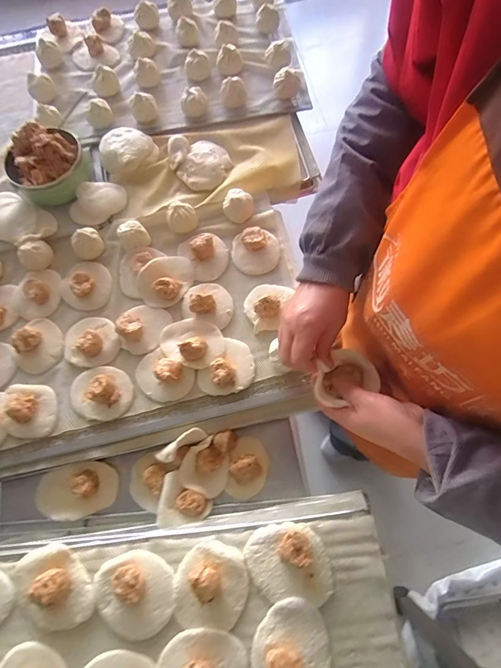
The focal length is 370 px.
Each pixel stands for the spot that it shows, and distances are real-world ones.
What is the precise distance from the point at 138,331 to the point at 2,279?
0.985 ft

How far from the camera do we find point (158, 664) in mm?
433

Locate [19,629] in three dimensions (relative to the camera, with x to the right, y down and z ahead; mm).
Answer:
(-287, 366, 454)

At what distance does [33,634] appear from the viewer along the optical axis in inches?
17.81

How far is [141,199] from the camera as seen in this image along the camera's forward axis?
2.321 ft

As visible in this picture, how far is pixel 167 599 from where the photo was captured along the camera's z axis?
0.455 metres

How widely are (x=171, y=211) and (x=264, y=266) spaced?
0.193m

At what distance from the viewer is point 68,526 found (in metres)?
0.582

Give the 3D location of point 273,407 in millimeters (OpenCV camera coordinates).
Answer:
(36, 116, 580)

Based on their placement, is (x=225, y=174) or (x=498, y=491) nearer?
(x=498, y=491)

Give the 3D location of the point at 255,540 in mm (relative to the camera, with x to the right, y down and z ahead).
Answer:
(6, 265, 470)

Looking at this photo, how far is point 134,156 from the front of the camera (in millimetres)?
712

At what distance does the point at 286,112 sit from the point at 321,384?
61.7 cm

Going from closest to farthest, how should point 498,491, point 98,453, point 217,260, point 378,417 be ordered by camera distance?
point 498,491 < point 378,417 < point 98,453 < point 217,260

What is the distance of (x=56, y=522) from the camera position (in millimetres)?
580

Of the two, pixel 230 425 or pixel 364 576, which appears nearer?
pixel 364 576

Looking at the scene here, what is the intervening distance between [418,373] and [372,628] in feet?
1.072

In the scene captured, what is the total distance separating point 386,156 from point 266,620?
0.551m

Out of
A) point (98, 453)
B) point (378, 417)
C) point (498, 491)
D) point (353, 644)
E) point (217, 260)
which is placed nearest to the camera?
point (498, 491)

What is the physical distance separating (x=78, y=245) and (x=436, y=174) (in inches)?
23.62

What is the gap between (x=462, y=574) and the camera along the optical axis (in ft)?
3.777

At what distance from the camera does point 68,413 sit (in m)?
0.595

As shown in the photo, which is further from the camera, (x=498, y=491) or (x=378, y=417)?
(x=378, y=417)
